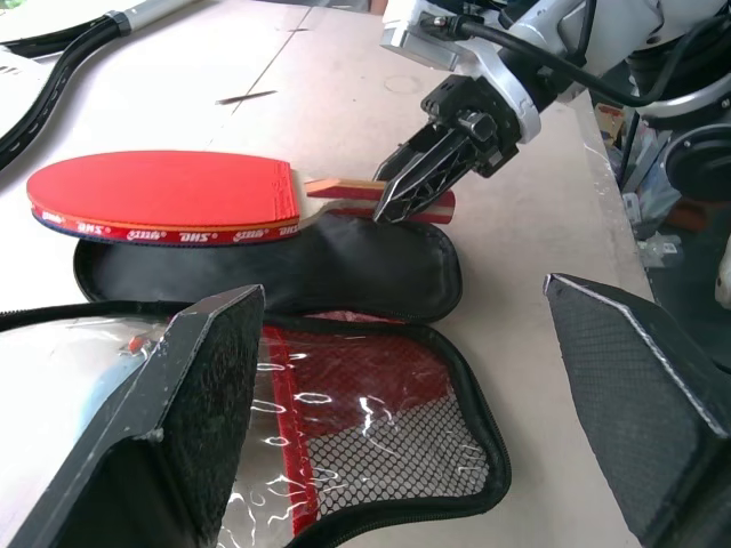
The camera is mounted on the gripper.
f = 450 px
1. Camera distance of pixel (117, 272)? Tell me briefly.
Roughly 11.3in from the viewpoint.
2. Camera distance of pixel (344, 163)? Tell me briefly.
Roughly 15.4in from the viewpoint.
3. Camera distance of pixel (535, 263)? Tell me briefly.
Roughly 13.2in from the viewpoint.
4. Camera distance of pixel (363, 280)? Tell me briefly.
Roughly 11.7in from the viewpoint.
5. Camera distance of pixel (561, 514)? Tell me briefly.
Roughly 8.5in from the viewpoint.
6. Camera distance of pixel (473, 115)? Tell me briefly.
Roughly 9.6in from the viewpoint.
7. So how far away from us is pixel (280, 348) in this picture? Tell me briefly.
I'd say 9.9in.
